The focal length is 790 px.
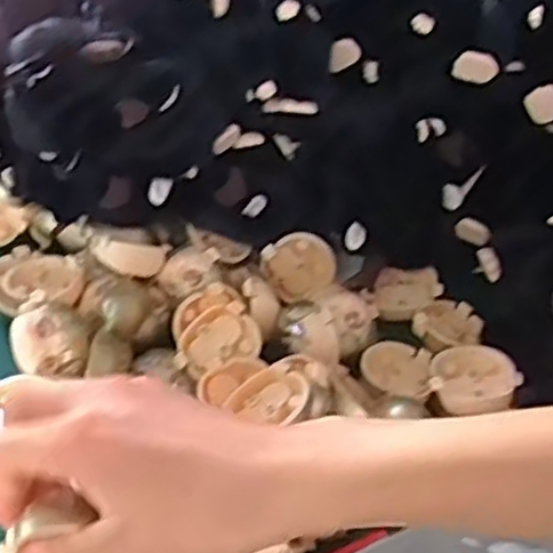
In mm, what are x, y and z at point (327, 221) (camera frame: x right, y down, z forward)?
(34, -36, 529)

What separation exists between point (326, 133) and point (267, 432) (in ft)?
0.827

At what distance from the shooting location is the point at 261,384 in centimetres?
43.5

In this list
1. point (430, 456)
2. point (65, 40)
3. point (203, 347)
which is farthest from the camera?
point (203, 347)

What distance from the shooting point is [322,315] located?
0.476 meters

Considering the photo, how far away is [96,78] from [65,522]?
24.3 centimetres

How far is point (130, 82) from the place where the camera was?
45.8cm

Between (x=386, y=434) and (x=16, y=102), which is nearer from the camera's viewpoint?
(x=386, y=434)

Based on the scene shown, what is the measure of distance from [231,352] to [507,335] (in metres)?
0.172

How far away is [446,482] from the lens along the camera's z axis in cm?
30.7

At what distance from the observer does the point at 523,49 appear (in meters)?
0.518

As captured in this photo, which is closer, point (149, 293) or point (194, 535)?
point (194, 535)

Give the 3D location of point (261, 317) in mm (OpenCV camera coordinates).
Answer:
(-9, 26, 491)

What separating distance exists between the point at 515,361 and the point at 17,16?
1.294 ft

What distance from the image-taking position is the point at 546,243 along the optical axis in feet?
1.559

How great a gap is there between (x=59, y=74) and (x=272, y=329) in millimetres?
191

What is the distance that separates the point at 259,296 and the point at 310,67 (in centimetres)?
15.2

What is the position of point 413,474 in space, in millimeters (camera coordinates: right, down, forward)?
(53, 77, 305)

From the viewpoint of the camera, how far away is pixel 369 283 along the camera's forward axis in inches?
21.18

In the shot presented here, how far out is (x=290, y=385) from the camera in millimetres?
426

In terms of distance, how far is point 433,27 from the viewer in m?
0.507

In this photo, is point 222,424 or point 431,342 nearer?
point 222,424

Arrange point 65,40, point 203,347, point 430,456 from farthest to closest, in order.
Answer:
point 203,347 → point 65,40 → point 430,456
